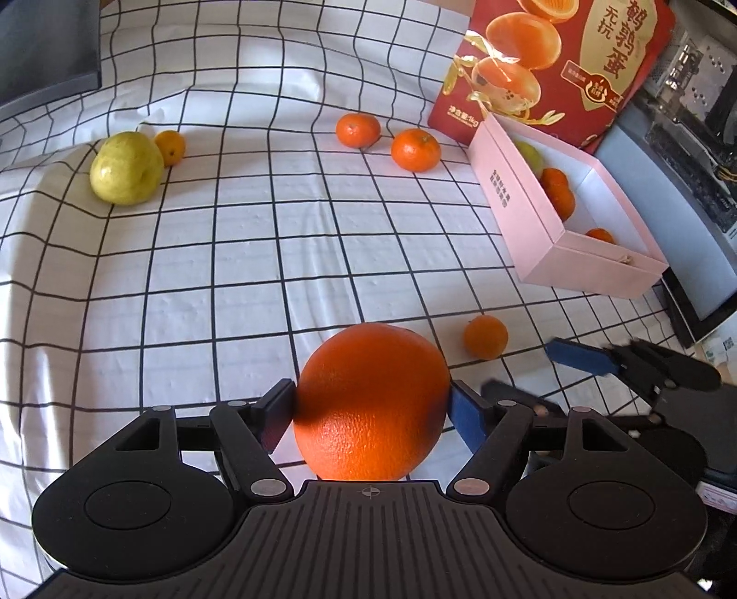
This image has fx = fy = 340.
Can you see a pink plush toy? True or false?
false
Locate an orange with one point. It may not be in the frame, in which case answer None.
(372, 401)
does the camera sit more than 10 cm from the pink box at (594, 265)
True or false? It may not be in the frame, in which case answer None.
true
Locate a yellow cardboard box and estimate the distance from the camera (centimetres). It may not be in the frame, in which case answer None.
None
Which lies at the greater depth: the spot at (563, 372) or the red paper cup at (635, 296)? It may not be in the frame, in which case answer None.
None
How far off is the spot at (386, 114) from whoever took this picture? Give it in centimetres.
36.6 cm
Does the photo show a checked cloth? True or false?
true
